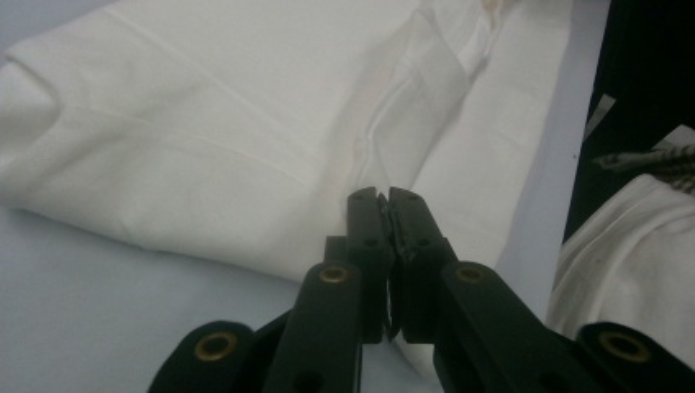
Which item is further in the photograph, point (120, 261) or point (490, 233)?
point (490, 233)

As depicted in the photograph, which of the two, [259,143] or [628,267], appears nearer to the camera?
[259,143]

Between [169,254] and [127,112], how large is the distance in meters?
0.05

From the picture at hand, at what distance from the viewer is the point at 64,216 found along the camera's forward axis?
10.4 centimetres

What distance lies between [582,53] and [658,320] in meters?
0.18

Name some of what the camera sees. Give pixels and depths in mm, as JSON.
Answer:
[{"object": "cloth", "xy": [205, 123], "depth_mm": 134}]

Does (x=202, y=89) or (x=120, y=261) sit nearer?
(x=120, y=261)

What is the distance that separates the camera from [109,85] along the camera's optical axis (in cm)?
11.9

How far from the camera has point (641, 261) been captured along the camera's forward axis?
8.62 inches

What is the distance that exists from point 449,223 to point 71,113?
0.13 m

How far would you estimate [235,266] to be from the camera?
115mm

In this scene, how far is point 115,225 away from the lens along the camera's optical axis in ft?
0.35

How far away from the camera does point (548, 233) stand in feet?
0.52

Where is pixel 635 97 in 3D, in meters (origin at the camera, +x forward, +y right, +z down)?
(0.389, 0.316, -0.110)

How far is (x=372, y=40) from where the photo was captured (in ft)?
0.61

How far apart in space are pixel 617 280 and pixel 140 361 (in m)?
0.25

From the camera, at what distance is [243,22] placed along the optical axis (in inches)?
6.59

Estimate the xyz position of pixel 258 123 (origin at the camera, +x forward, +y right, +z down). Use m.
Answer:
(0.142, -0.036, -0.029)
